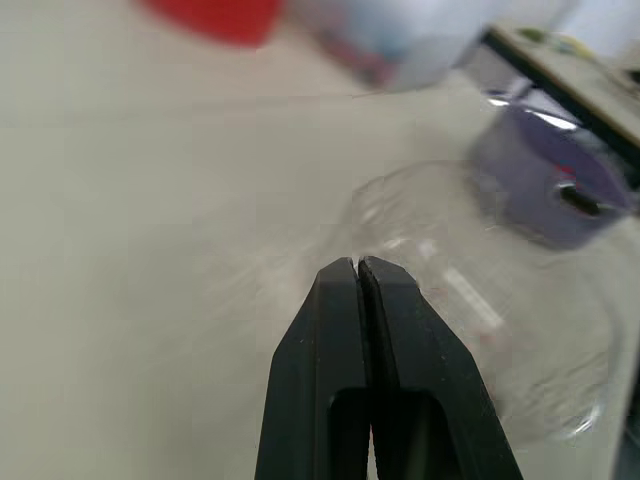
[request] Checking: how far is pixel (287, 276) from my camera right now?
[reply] It's roughly 9.6 inches from the lens.
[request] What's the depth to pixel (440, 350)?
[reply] Somewhere near 2.5 inches.
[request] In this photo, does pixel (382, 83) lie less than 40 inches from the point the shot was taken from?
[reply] yes
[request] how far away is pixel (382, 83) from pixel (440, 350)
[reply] About 19.1 inches.
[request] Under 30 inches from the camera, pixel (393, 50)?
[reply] yes
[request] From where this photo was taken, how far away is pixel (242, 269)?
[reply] 9.3 inches.
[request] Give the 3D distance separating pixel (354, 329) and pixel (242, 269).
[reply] About 7.0 inches apart.
